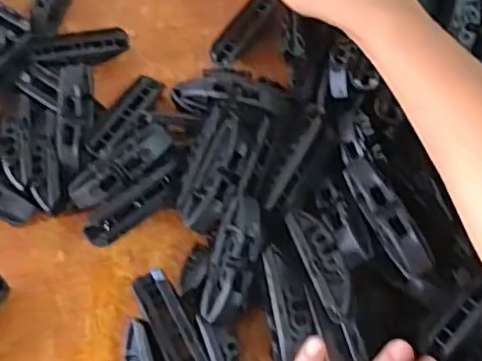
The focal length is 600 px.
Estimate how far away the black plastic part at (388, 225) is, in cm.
34.2
